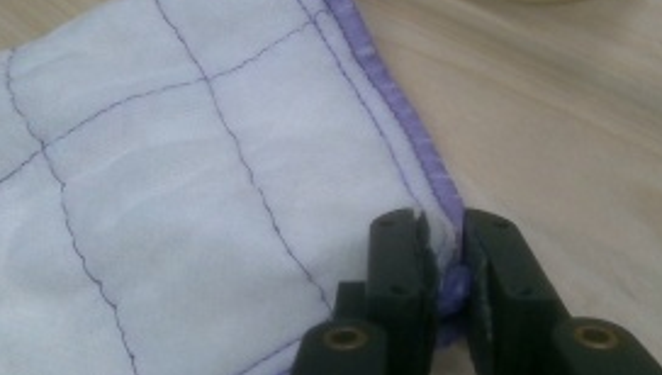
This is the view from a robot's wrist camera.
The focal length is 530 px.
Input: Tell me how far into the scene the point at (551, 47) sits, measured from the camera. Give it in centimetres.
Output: 13.5
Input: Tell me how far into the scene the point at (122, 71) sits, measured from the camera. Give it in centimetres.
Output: 16.5
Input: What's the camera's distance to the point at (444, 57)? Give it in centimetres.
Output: 14.3
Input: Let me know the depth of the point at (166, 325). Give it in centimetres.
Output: 11.2
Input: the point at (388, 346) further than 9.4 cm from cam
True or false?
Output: false
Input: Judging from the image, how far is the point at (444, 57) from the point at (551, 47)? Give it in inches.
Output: 1.1
